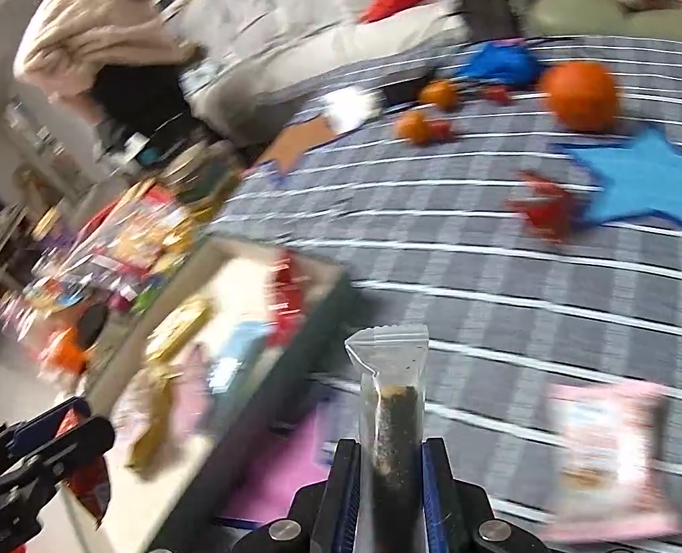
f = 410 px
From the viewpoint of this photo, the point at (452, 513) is 7.4cm away.
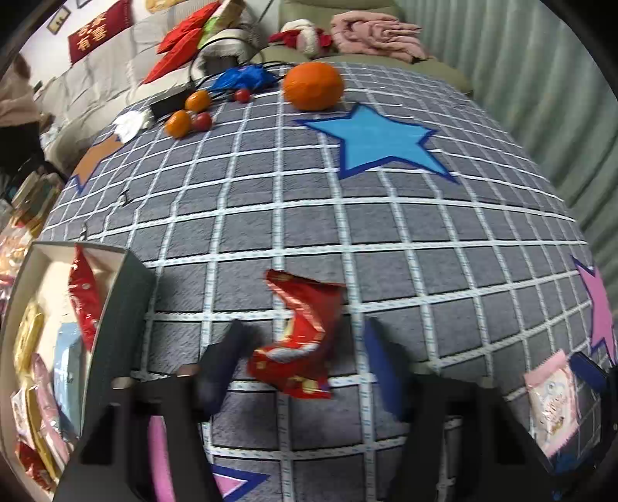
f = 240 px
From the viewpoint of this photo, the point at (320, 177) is 17.9cm away.
